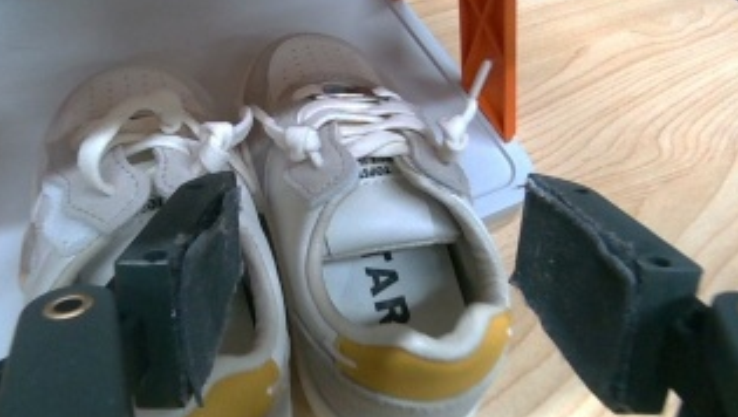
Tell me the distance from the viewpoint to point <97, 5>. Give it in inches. 9.3 in
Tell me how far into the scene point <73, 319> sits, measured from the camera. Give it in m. 0.061 m
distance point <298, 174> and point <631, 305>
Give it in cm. 9.3 cm
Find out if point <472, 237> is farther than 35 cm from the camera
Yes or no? No
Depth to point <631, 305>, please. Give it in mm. 75 mm
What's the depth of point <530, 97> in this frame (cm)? 28.5 cm
